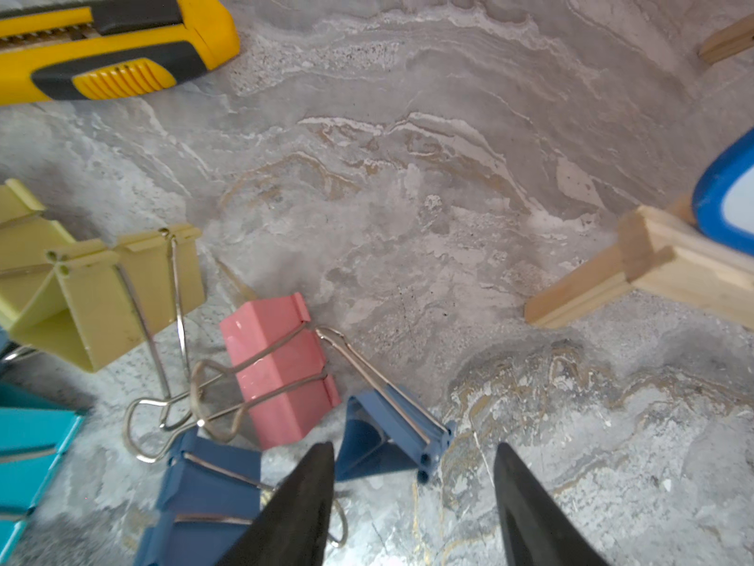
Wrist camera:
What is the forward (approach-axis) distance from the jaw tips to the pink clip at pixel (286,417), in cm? 2
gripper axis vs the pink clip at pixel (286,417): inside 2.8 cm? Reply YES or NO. NO
